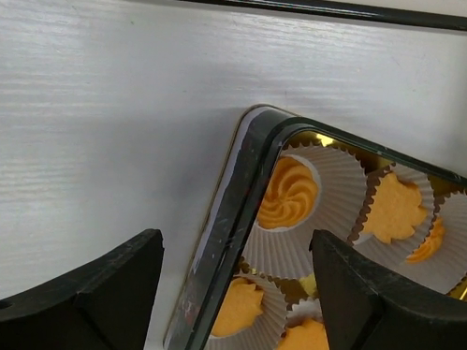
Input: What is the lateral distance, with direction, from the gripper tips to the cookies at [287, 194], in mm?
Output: 25 mm to the right or so.
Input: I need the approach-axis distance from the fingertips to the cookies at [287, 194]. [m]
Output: Estimated 0.041 m.
